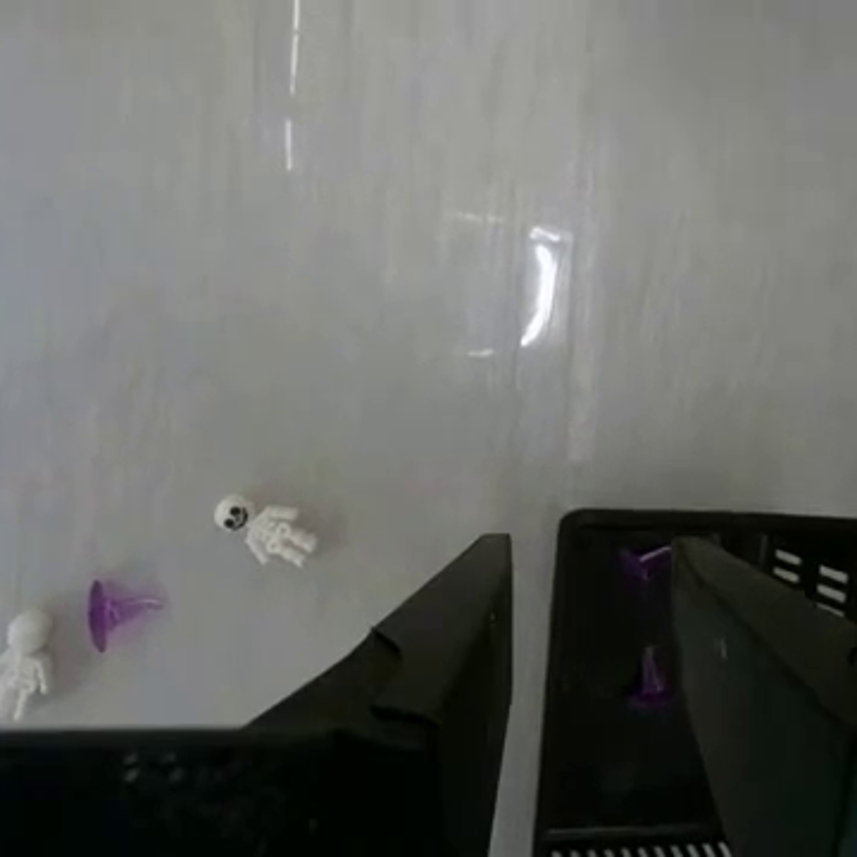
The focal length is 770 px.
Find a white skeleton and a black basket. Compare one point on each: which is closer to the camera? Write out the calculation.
White skeleton: pixel (277, 539), depth ~ 26.3 cm
Black basket: pixel (627, 805), depth ~ 30.7 cm
Depths: 26.3 < 30.7
Closer to the camera: white skeleton
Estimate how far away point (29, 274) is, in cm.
24.8
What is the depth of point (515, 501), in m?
0.29
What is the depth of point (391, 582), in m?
0.28
